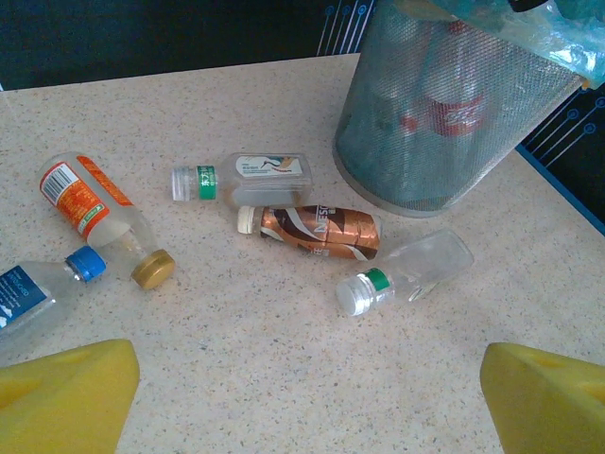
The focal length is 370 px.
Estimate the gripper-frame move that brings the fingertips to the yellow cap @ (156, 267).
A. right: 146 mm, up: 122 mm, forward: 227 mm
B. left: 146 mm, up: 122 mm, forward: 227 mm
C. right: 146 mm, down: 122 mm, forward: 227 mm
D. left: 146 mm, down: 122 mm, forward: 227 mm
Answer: D
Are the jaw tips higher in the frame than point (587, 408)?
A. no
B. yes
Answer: B
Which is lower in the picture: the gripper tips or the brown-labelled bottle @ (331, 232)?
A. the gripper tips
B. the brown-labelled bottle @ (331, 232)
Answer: A
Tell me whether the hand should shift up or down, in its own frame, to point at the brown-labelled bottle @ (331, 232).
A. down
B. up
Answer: A
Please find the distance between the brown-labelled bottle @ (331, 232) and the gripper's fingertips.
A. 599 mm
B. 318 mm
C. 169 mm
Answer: B
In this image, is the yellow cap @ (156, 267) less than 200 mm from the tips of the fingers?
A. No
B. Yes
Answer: A
